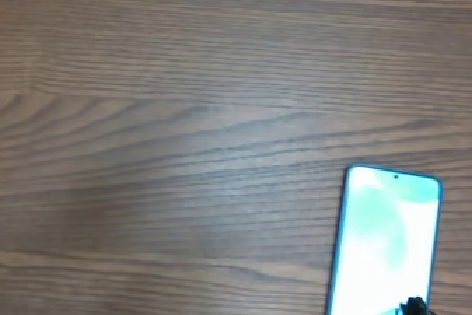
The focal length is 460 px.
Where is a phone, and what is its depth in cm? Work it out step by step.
Location: (385, 245)
Edges: (334, 265), (431, 279)
Size in pixels = sqrt((431 - 334)^2 + (279 - 265)^2) = 98 px
True size ≈ 7.6 cm
Distance = focal length * true size / size in pixels = 460 * 7.6 / 98 = 35.7 cm
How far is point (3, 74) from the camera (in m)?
0.36
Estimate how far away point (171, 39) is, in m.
0.37
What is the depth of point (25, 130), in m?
0.36
